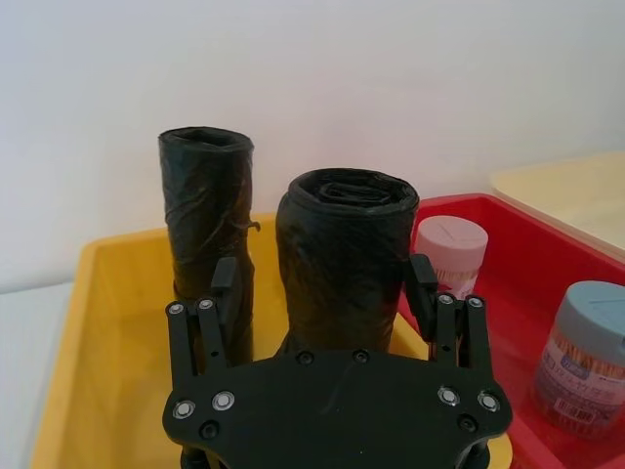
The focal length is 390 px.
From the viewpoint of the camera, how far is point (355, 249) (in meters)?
0.140

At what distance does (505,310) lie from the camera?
364mm

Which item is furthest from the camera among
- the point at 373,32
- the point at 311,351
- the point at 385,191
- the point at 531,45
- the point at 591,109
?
the point at 591,109

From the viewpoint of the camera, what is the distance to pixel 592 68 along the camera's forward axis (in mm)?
511

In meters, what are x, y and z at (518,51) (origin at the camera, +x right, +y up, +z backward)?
(0.247, 0.221, -0.455)

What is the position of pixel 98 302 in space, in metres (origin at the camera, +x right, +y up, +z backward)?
(-0.148, -0.046, -0.265)

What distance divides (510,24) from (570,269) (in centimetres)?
29.0

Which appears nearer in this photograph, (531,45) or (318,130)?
(318,130)

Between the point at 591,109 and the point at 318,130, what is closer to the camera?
the point at 318,130

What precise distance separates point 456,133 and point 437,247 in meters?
0.238

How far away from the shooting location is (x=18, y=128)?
27.4 centimetres

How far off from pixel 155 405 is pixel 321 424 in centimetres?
19.0

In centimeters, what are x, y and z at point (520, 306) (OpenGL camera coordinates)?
(20.3, -6.8, -37.1)

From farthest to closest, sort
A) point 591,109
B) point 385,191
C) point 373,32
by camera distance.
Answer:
point 591,109
point 373,32
point 385,191

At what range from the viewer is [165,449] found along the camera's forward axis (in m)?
0.227

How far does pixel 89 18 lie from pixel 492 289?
421 millimetres

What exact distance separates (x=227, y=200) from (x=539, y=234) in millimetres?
292

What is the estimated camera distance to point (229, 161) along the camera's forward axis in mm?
195

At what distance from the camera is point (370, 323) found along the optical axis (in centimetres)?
16.8

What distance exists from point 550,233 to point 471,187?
7.60 inches

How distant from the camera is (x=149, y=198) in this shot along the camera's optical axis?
33.4cm

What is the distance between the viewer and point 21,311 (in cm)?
31.1

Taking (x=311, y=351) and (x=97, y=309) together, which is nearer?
(x=311, y=351)
